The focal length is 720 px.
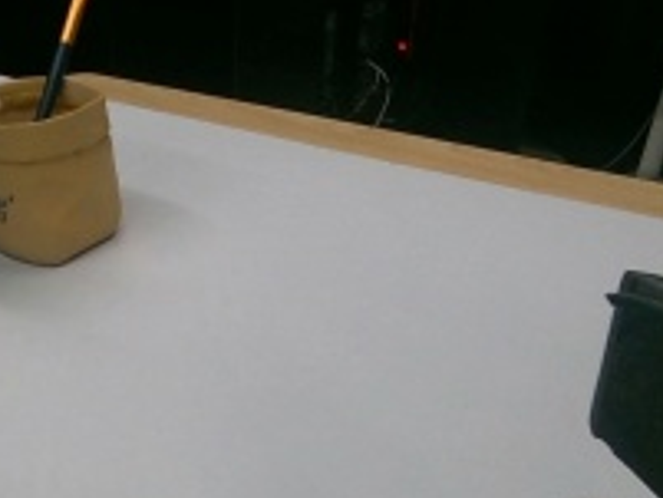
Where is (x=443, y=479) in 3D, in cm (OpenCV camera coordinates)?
(3.5, 7.5, 24.1)

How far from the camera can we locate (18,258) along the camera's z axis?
348 mm

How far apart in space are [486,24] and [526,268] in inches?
58.71

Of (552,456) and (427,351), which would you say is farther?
(427,351)

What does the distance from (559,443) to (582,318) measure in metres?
0.081

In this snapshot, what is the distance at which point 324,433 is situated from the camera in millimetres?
256

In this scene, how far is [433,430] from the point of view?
0.261 meters

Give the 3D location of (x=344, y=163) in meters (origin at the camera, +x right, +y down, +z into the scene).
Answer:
(0.006, -0.054, 0.469)

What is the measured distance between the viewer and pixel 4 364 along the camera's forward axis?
0.909ft

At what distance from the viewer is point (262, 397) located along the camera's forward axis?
0.887ft

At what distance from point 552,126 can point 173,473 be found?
1.700 m

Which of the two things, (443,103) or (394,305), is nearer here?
(394,305)

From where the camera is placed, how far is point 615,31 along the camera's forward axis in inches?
65.81

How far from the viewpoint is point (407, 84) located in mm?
2020

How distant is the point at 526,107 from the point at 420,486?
1536 mm

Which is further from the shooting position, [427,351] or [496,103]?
[496,103]

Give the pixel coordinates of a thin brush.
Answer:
(61,37)

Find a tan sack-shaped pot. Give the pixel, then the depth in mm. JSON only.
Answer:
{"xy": [37, 186], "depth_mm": 325}

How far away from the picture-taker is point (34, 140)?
1.030 feet
